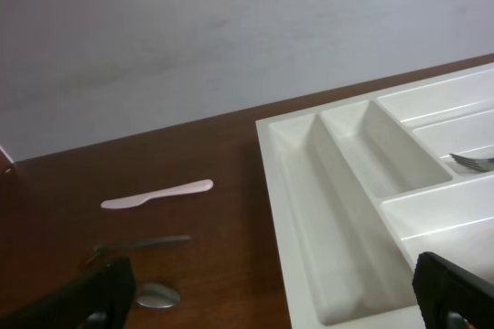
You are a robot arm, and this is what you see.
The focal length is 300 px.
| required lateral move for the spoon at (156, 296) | left |
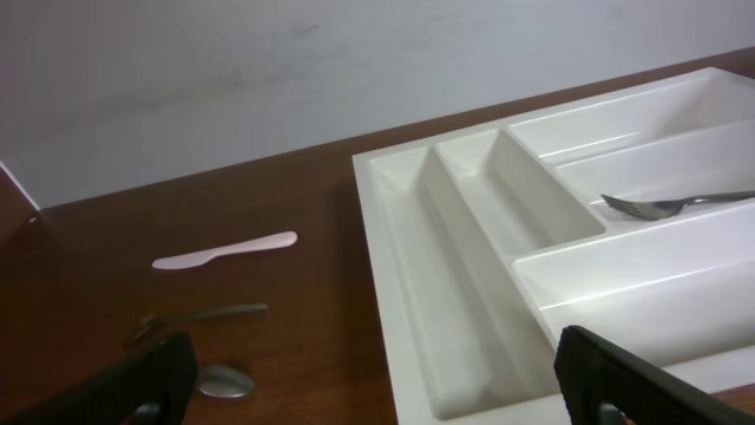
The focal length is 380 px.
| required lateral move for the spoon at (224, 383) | left |
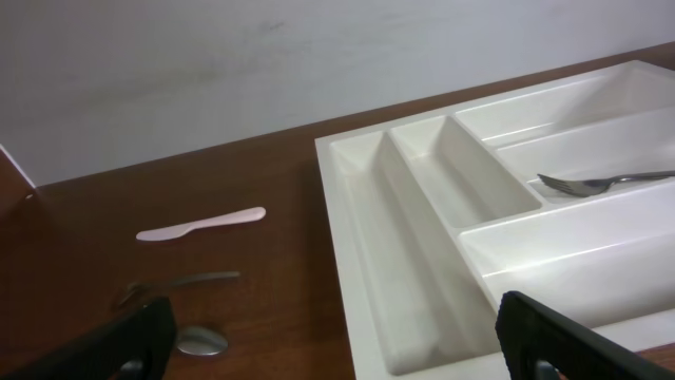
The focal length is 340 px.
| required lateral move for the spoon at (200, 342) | left |
